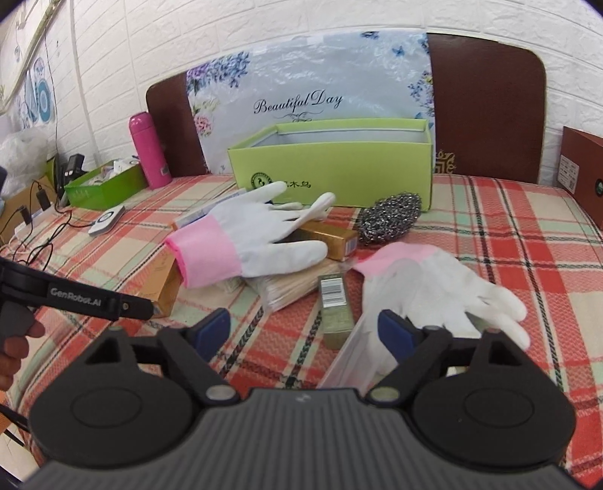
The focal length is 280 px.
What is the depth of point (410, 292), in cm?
19.5
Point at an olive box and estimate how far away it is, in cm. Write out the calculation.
Position in the image: (337, 307)
Opposite edges: (320, 313), (351, 309)
Size in the image = sqrt((351 - 320)**2 + (313 - 309)**2) = 31 px
Physical size ~ 2.3 cm
Depth = focal length * physical size / size in the image = 280 * 2.3 / 31 = 20.8 cm
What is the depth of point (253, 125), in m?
0.511
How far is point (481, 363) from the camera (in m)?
0.061
